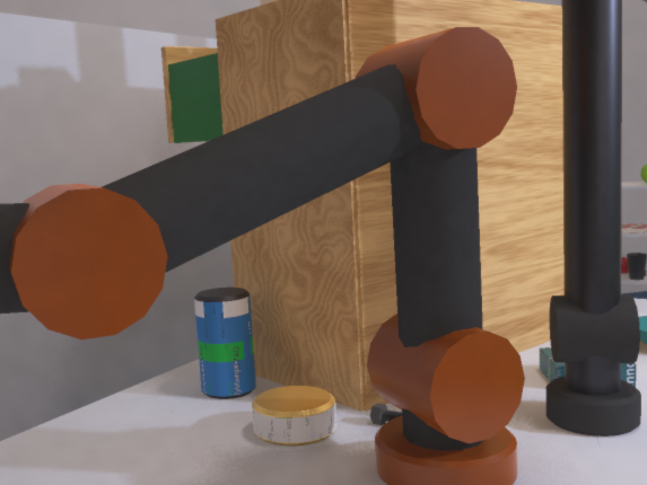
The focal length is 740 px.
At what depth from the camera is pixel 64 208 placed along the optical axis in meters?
0.42

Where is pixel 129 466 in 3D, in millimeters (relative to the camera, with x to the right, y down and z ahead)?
(-183, 211, 684)

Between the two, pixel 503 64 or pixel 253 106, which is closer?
pixel 503 64

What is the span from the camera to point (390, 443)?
2.075 feet

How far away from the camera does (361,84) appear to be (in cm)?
55.7

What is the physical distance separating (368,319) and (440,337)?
20.3 centimetres

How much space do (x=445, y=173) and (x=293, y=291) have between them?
0.33 meters

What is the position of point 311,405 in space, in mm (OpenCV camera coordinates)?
(-12, 161, 730)

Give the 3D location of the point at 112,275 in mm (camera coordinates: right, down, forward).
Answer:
(-126, 20, 433)

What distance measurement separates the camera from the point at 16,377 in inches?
42.00

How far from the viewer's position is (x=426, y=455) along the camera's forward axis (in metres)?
0.61

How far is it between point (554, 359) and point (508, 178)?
0.28 meters

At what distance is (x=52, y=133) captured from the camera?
1113mm

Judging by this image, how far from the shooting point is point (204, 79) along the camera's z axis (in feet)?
3.17

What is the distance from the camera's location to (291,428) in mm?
713

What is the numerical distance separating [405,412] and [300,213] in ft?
0.93

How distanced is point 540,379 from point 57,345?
711 millimetres

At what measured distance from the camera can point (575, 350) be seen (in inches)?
28.46

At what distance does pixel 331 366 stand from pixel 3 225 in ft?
1.55
